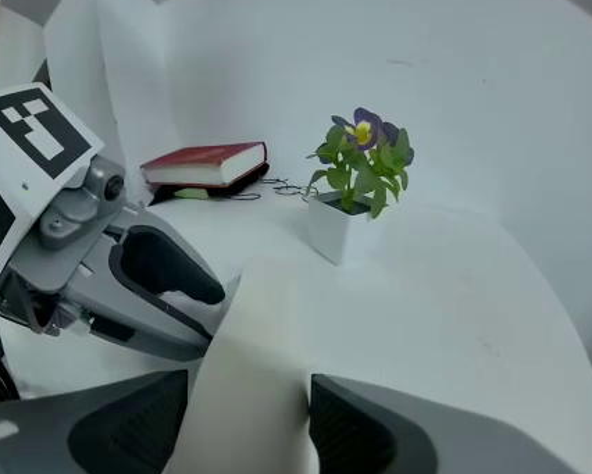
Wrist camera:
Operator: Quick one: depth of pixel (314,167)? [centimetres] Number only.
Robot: 49.0
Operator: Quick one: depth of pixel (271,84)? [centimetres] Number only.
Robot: 42.6
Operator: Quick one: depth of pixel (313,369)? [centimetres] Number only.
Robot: 13.0
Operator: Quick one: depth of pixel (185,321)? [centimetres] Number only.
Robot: 10.6
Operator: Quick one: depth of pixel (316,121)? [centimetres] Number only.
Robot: 44.3
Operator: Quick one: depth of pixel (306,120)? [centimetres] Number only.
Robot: 44.6
